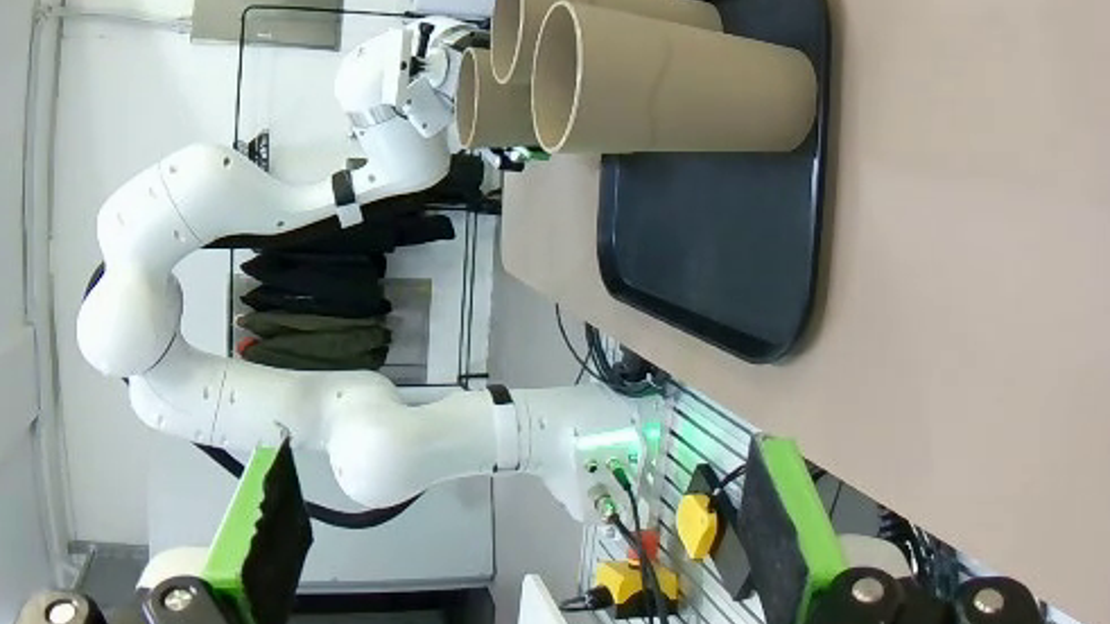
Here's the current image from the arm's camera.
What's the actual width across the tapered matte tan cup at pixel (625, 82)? For the tapered matte tan cup at pixel (625, 82), the width is 70 millimeters.
